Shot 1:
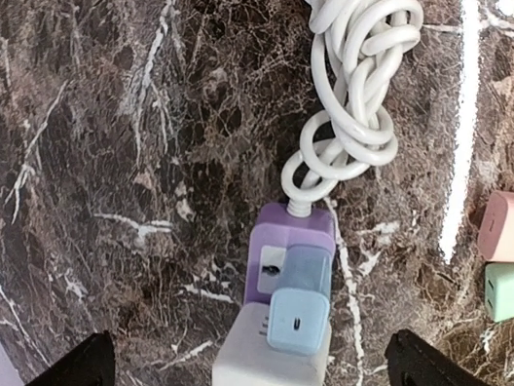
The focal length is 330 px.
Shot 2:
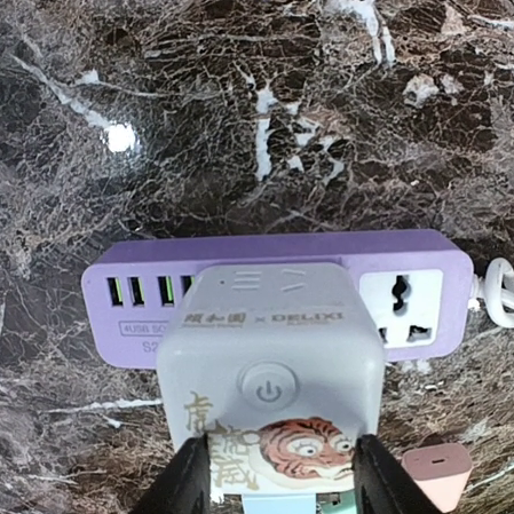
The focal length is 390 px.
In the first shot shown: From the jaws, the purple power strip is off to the right as seen in the photo.
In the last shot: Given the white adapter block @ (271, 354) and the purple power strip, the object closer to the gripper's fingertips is the white adapter block.
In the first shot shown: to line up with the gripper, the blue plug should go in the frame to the left.
